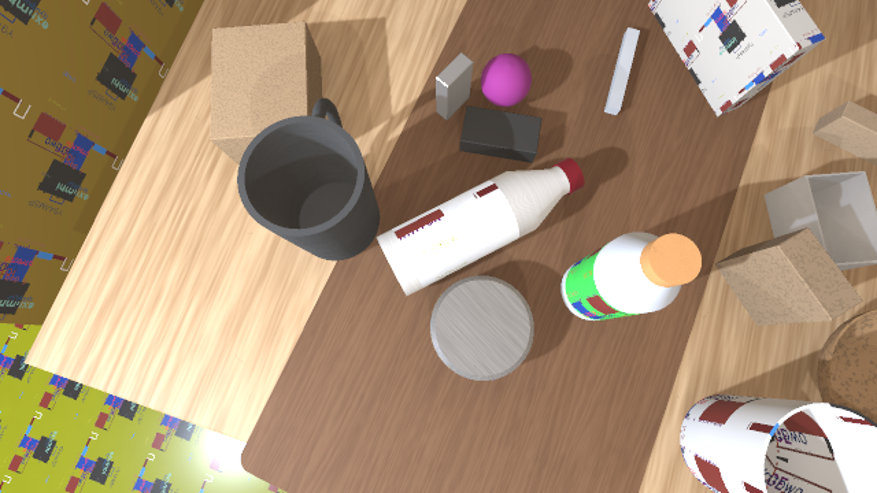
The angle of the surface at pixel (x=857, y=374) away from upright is 90°.
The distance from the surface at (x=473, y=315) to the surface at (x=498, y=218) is 8 cm.
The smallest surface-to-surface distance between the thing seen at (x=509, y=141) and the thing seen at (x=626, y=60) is 7 cm.
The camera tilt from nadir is 12°.
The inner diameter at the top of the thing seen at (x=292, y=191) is 8 cm.
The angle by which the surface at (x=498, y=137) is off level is 0°.
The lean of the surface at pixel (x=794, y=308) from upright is 0°.
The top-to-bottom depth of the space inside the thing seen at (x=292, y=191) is 11 cm.
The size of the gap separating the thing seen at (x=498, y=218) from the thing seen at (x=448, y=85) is 8 cm.
